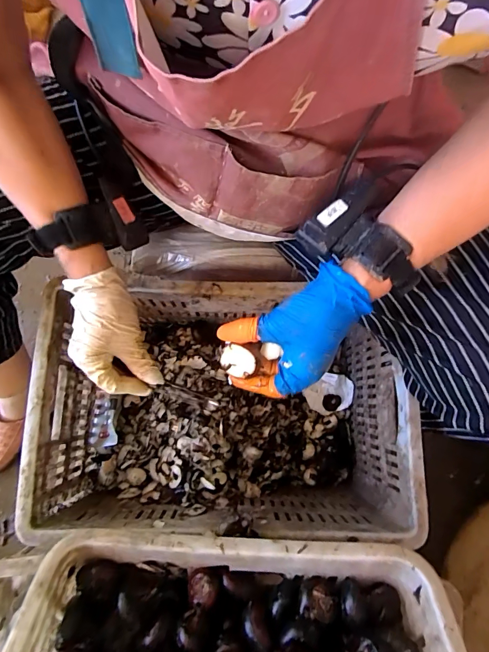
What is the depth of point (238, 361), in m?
0.342
